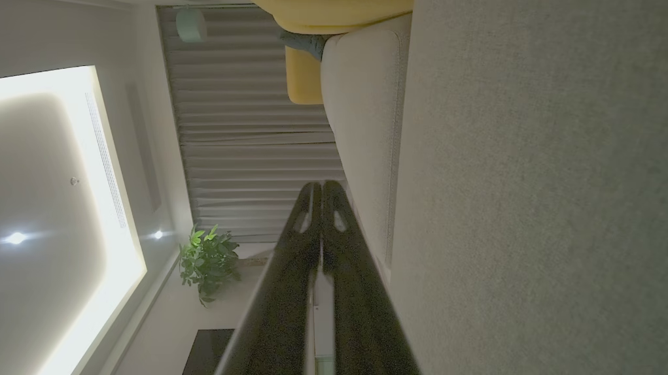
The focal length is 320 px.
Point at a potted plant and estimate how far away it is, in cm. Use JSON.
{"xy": [208, 260], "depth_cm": 360.5}
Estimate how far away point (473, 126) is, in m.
0.220
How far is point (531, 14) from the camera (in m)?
0.163
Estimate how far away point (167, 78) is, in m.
3.662
